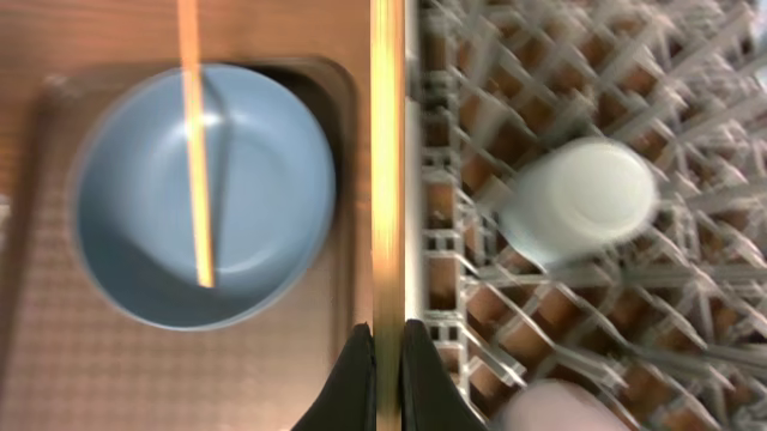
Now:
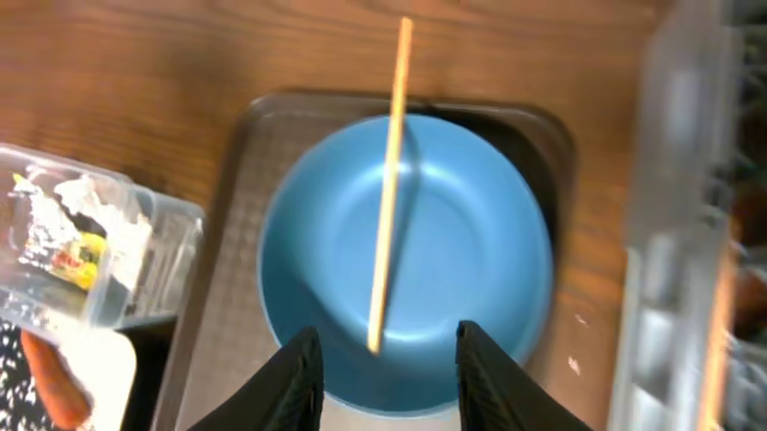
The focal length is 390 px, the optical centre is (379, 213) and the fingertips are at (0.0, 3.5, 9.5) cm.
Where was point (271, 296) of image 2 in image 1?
[98, 264]
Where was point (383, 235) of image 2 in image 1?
[198, 187]
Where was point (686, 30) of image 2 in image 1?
out of view
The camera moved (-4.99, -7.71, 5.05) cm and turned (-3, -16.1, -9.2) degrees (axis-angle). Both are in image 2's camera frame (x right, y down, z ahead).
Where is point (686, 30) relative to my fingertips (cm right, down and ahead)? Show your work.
In image 1: out of view, so can't triangulate
Depth ≈ 22.5 cm
Right of the camera ≈ 17.9 cm
Down from the camera ≈ -10.7 cm
From the fingertips = (right, down, depth) - fingertips = (17.9, -10.7, 22.5) - (0.0, 3.5, 9.5) = (17.9, -14.2, 13.0) cm
Between the fingers? no
